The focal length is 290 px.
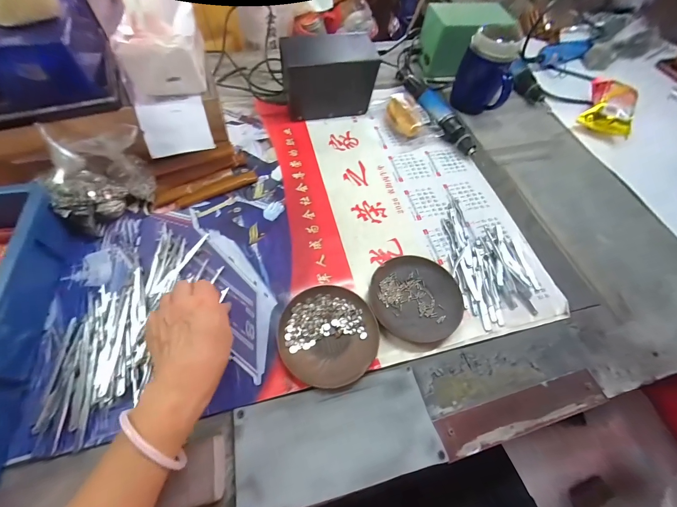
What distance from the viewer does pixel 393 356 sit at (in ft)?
1.117

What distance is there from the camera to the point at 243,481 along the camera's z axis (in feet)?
0.879

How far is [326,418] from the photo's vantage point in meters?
0.305

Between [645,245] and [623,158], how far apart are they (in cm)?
53.6

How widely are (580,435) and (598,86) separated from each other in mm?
874

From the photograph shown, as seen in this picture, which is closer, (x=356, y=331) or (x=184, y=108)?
(x=356, y=331)

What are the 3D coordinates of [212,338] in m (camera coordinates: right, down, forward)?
(-0.121, 0.082, 0.275)

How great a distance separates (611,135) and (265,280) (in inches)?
29.05

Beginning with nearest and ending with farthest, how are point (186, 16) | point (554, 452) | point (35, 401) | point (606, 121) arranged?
point (35, 401)
point (186, 16)
point (606, 121)
point (554, 452)

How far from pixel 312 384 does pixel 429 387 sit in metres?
0.133

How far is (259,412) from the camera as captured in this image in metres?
0.299

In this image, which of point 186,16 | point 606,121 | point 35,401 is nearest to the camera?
point 35,401

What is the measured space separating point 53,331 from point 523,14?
1.289 metres

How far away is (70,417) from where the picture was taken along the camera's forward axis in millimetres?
284

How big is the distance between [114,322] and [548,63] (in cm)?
103.7

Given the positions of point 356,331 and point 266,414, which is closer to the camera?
point 266,414

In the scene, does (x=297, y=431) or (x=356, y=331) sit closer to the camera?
(x=297, y=431)

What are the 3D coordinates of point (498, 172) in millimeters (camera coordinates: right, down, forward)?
(295, -150, 530)

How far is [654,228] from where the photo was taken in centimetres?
46.5

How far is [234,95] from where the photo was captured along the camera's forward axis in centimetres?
58.3

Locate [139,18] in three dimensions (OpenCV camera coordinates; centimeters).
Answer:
(-23.3, -27.5, 33.7)

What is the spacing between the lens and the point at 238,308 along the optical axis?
1.174ft

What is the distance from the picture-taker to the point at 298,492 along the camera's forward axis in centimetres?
27.0
